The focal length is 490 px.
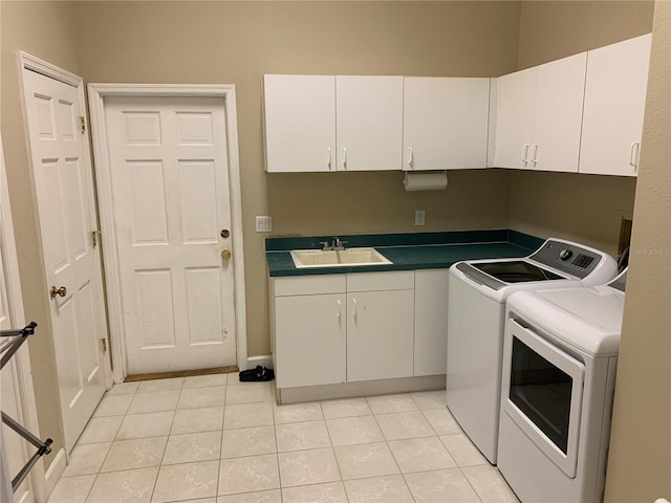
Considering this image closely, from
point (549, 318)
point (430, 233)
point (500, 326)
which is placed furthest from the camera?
point (430, 233)

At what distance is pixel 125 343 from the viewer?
344 centimetres

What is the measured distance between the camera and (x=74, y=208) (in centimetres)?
278

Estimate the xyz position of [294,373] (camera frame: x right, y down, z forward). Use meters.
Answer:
(-0.26, 0.76, 3.03)

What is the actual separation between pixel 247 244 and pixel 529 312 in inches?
77.1

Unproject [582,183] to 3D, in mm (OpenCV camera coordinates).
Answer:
(1464, -401, 2893)

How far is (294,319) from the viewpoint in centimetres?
296

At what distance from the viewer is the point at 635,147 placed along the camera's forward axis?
80.9 inches

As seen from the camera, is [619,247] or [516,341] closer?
[516,341]

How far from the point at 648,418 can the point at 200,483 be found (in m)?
1.96

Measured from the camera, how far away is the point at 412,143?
3.08 m

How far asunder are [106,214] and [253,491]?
1.98 metres

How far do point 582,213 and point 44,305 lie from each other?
116 inches

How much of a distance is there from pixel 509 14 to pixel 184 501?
354 centimetres

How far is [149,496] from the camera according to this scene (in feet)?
7.54

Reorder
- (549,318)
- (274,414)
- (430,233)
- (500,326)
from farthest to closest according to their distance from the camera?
(430,233), (274,414), (500,326), (549,318)

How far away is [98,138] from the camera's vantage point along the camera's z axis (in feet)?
10.1

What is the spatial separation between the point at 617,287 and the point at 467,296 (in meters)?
0.71

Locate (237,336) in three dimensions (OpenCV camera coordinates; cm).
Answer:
(-71, 62, 351)

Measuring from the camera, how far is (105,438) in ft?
9.07

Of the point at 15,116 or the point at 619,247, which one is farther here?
the point at 619,247

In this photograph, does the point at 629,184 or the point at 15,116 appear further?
the point at 629,184

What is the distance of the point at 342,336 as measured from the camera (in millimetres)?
3029
